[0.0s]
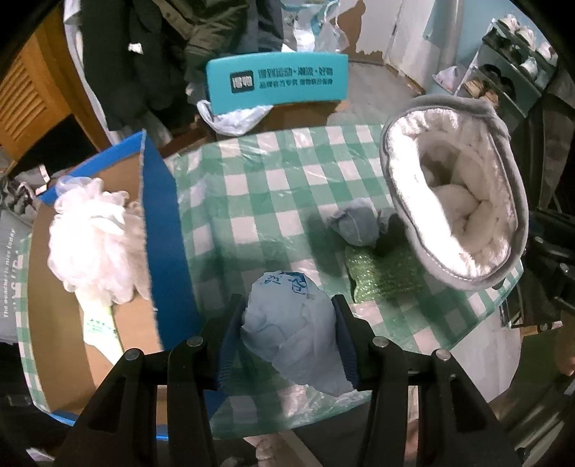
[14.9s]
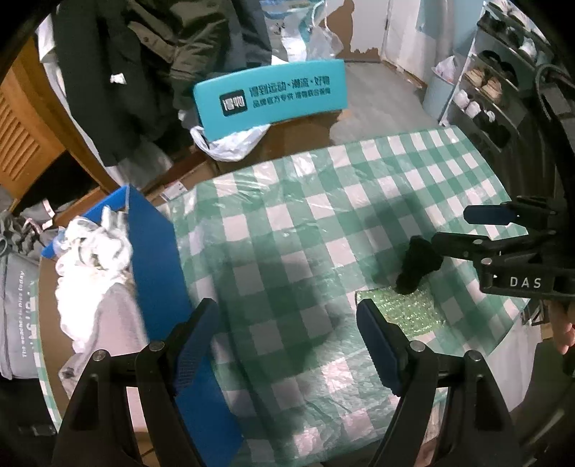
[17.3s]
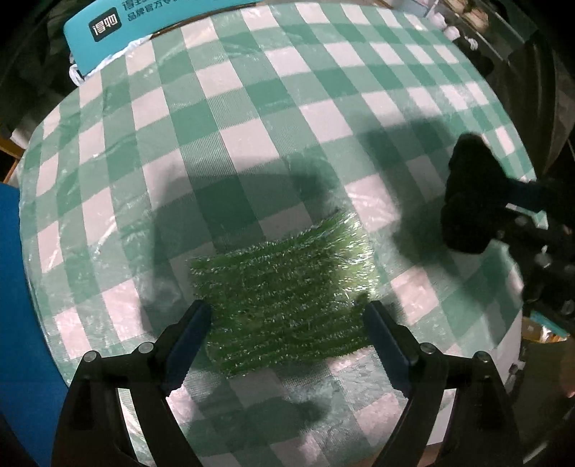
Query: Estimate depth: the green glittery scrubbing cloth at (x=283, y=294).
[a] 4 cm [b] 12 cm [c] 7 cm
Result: b
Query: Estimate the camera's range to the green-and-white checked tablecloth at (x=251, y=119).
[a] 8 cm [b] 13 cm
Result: b
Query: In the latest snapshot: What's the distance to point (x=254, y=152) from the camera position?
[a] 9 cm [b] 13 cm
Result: b
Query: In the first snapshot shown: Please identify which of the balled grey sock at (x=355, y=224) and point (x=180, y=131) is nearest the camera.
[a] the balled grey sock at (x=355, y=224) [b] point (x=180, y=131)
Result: a
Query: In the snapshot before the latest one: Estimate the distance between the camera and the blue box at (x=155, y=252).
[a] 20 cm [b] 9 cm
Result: a
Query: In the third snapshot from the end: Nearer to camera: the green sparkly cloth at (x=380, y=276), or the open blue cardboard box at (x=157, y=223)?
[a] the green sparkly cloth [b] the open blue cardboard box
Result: b
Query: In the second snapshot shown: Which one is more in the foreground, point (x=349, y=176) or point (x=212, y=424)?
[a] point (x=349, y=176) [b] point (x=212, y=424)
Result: b
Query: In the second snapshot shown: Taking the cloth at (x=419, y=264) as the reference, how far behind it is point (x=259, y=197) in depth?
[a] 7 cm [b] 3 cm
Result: a
